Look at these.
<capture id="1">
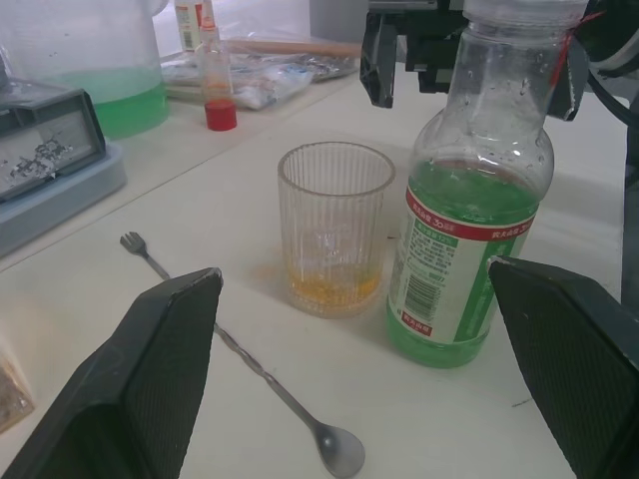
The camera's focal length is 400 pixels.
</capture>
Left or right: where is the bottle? right
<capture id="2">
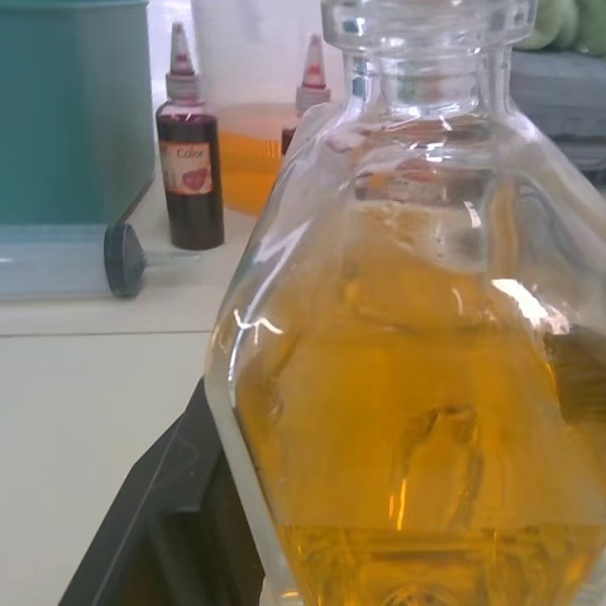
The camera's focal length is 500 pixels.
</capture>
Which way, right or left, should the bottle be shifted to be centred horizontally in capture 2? right
